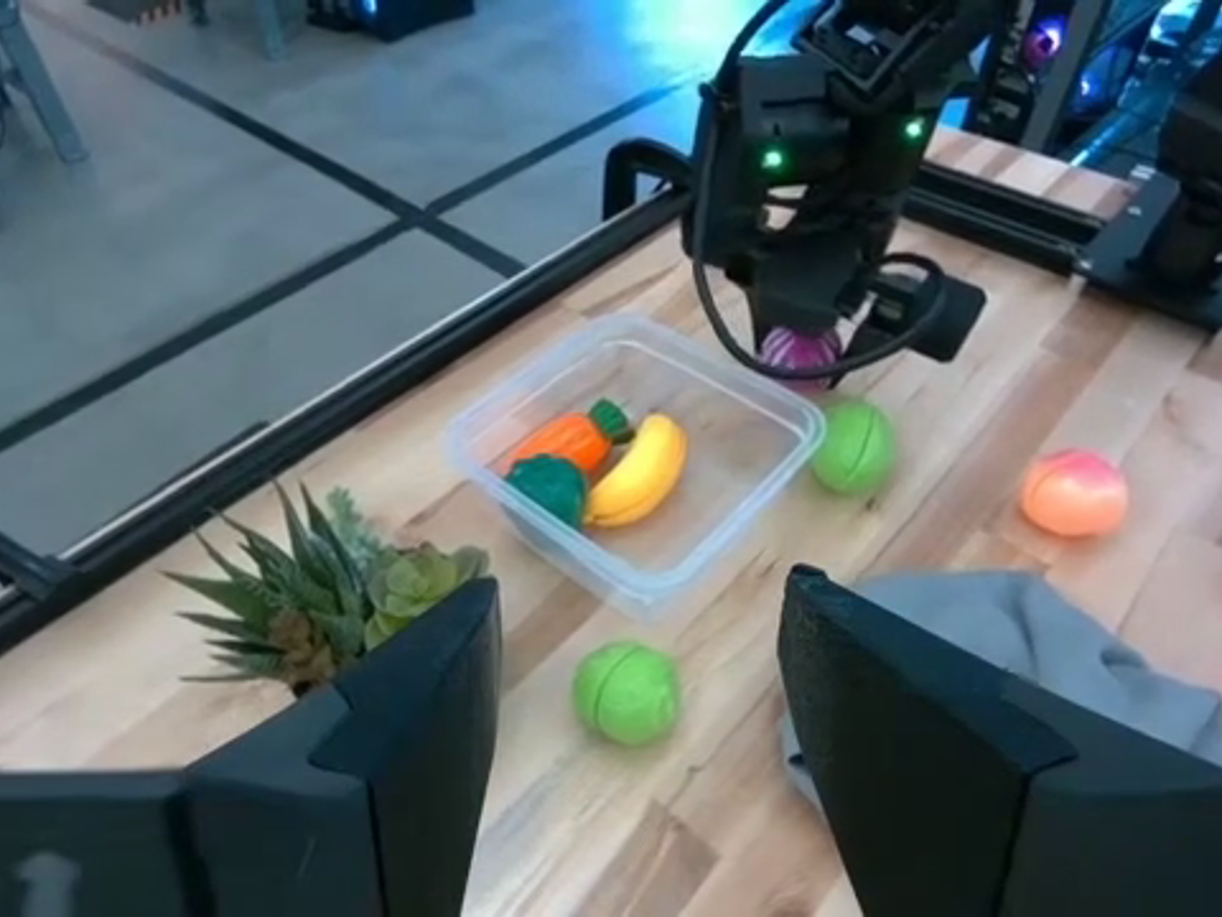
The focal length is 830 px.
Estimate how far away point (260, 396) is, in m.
1.85
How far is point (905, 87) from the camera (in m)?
0.40
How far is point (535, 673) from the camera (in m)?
0.44
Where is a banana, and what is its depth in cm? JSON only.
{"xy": [627, 495], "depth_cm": 49.1}
